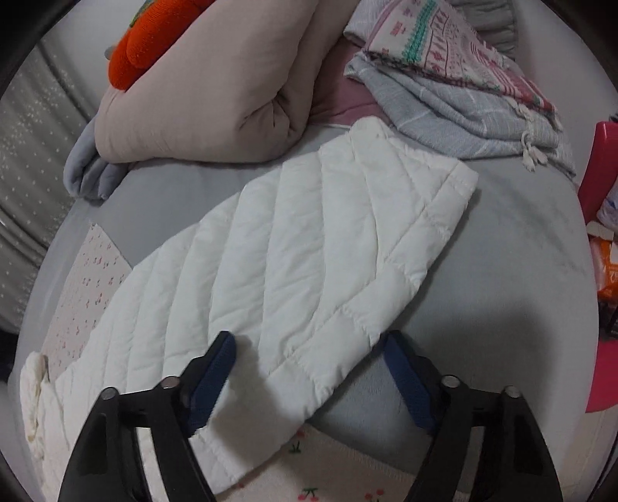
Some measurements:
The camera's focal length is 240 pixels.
closest to cam between the spot at pixel (106, 273) and the spot at pixel (191, 383)? Reply in plain English.
Between the spot at pixel (106, 273) and the spot at pixel (191, 383), the lens is nearest to the spot at pixel (191, 383).
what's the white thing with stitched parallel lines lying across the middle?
It looks like a quilted pad or blanket, partly spread out over the grey surface.
So how far is the spot at pixel (371, 400) from the spot at pixel (191, 383)? [inches] Reply in plain English.
The vector from the spot at pixel (371, 400) to the spot at pixel (191, 383) has a length of 3 inches.
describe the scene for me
A white quilted cloth is spread diagonally over a grey, bed-like surface, with a cherry-print fabric partly showing beneath it. Behind it are a bulky pinkish-beige bundle, something bright orange on top, and a pile of folded textiles. Two dark gripper fingers reach in from the bottom, and a grey speckled curtain hangs on the left.
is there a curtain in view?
Yes, a grey one on the left.
I want to know how far the spot seen at (216, 89) is from the camera. [inches] Reply in plain English.
The distance between the lens and the spot seen at (216, 89) is 7 inches.
Could you tell me how far apart the spot at pixel (216, 320) and the spot seen at (216, 89) really are? [inches] Reply in plain English.
The segment joining the spot at pixel (216, 320) and the spot seen at (216, 89) has a length of 9 inches.
